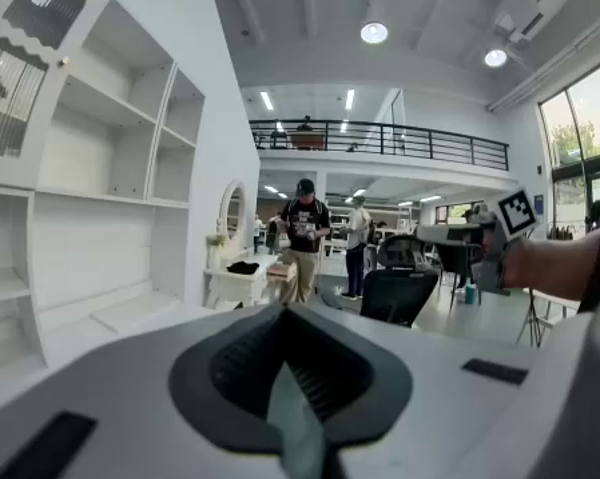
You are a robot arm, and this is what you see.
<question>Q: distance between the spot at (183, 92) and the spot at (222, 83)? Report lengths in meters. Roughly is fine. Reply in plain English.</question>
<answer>Around 0.8 meters, point to point.</answer>
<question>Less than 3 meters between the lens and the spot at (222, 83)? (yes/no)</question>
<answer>yes</answer>
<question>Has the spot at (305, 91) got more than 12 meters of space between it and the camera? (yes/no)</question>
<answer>no</answer>
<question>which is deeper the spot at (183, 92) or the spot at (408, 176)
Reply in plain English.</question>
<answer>I'd go with the spot at (408, 176).</answer>
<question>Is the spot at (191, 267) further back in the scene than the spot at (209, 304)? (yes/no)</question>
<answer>no</answer>
